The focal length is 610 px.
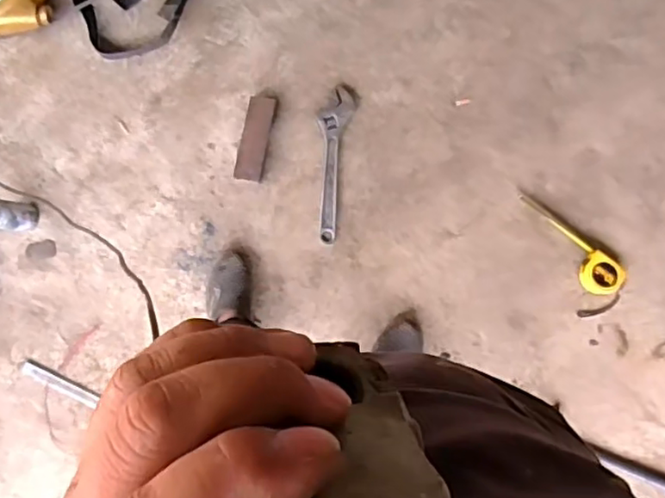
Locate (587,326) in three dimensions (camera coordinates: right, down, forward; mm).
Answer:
(551, 164, 1419)

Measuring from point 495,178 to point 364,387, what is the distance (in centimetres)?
127.8

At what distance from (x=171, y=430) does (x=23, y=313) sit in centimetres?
152.0

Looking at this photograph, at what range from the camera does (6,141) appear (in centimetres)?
142.2

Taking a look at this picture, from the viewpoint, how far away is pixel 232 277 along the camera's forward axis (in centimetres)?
136.7

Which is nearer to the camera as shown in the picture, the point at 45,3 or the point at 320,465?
the point at 320,465

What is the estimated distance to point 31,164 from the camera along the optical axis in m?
1.435

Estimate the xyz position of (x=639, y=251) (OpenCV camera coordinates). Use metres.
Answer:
(0.667, 0.000, 1.417)

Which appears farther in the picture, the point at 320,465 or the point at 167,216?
the point at 167,216

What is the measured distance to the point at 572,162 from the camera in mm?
1424

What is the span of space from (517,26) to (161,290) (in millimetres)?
1049

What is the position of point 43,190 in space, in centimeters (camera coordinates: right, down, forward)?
(-70.6, -14.2, 141.8)

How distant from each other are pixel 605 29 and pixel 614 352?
72.5cm

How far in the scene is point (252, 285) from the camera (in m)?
1.420

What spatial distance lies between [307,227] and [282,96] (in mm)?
315

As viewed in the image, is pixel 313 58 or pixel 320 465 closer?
pixel 320 465

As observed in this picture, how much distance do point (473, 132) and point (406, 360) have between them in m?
1.109

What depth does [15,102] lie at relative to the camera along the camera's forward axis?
1.437m

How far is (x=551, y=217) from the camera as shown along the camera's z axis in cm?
142.8

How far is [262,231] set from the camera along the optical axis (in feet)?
4.684

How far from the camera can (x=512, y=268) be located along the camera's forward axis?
4.681 ft
